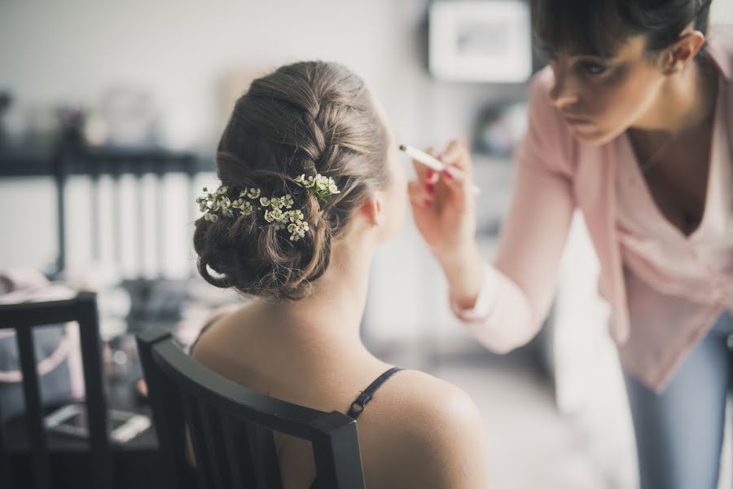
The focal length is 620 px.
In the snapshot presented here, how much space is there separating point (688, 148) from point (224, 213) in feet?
2.78

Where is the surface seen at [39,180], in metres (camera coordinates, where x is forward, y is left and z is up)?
(3.39, 1.80, 0.35)

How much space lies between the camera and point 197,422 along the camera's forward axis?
729 mm

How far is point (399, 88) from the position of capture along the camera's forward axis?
349 cm

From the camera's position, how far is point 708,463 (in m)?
1.19

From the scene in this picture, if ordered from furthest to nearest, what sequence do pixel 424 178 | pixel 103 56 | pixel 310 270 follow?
pixel 103 56 → pixel 424 178 → pixel 310 270

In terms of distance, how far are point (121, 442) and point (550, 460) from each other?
6.09ft

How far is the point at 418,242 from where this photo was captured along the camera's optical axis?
141 inches

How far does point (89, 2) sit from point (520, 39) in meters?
2.34

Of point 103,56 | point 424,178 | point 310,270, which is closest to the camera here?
point 310,270

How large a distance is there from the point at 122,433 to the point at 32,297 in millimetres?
389

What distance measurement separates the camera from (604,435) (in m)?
2.62

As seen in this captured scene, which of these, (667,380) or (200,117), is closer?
(667,380)

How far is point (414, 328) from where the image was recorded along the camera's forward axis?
12.1ft

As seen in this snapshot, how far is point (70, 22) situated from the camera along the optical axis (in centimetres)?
329

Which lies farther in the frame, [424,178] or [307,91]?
[424,178]

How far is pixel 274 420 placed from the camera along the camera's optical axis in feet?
1.90

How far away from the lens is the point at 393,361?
3455mm

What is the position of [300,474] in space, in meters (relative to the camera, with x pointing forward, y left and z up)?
(0.75, 0.08, -0.28)

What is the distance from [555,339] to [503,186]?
100cm

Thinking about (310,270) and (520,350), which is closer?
(310,270)

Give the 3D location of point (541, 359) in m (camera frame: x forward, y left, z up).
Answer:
(3.39, -0.96, -0.64)

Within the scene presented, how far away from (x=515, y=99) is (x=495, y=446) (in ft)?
6.44
